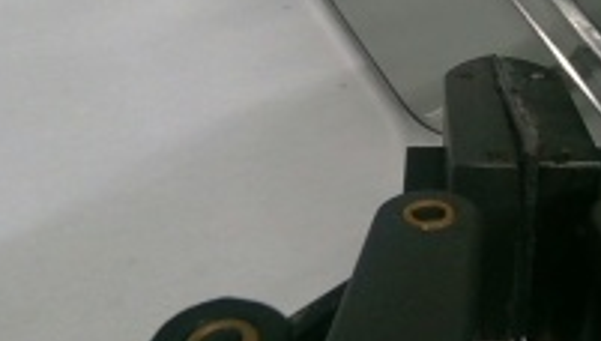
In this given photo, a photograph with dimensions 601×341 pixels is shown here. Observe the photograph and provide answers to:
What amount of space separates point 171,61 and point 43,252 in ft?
0.138

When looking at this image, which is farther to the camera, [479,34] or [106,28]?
[106,28]

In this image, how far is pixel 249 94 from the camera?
0.435 feet

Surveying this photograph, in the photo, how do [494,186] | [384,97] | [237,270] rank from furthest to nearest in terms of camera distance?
[384,97] → [237,270] → [494,186]

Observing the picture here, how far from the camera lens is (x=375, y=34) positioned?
137mm

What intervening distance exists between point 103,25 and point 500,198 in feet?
0.304

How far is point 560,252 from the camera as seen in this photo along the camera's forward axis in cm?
7.1

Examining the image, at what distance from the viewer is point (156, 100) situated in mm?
129

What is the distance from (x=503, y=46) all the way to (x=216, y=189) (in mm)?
57

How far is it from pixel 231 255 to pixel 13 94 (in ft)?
0.157

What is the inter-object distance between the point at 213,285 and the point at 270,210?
0.016m

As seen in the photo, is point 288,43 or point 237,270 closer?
point 237,270

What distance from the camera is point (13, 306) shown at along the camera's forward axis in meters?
0.110

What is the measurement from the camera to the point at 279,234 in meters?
0.121

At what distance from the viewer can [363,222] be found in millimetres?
125

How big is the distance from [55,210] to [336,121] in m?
0.052

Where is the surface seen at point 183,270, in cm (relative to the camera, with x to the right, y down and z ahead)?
(-1.9, 1.6, 11.6)

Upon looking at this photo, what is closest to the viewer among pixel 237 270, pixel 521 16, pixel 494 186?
pixel 494 186

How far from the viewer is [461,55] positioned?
0.370 feet

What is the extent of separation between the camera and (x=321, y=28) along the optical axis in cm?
14.3

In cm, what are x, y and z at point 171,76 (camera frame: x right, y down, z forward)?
(-2.4, -1.8, 13.1)

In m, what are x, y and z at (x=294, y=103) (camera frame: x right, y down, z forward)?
(-0.001, -0.014, 0.134)

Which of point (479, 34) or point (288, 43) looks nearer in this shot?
point (479, 34)
